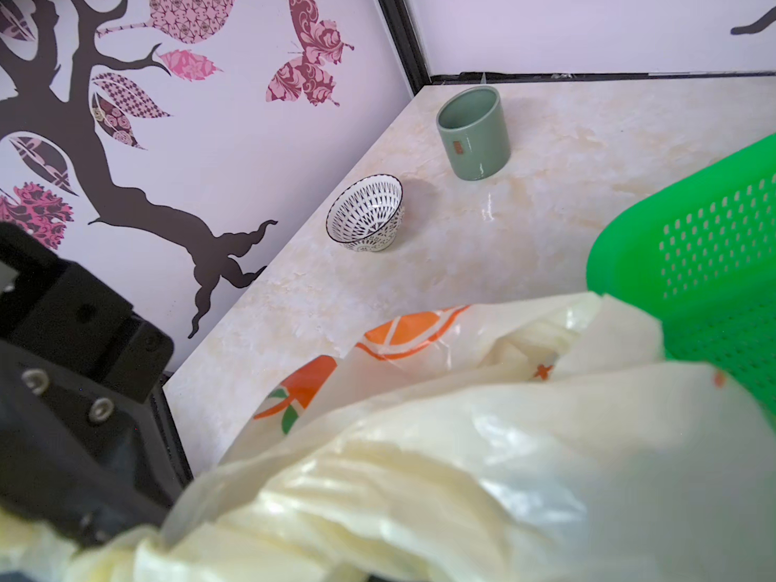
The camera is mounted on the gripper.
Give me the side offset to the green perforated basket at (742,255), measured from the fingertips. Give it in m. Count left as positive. -0.285
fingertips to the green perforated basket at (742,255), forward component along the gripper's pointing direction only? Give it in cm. 18.4
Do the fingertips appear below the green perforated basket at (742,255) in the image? yes
